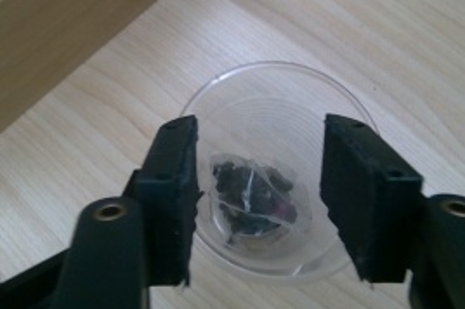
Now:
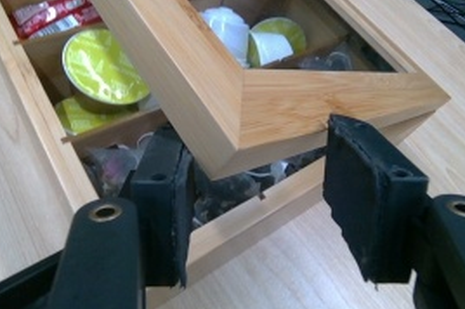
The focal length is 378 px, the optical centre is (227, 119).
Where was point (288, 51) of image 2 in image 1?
out of view
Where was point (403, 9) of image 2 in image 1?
out of view
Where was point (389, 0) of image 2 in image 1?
out of view
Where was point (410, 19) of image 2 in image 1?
out of view
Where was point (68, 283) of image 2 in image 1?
on the gripper
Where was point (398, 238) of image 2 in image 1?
on the gripper
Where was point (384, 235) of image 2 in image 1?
on the gripper
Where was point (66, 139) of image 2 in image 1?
out of view
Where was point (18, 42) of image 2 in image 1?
out of view
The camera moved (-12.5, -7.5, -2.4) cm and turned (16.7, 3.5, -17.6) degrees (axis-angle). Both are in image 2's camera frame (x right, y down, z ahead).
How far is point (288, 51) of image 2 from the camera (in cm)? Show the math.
In image 1: out of view, so can't triangulate
Depth by eye ≈ 27.1 cm
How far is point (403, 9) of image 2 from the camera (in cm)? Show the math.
In image 1: out of view, so can't triangulate
Depth by eye ≈ 45.8 cm
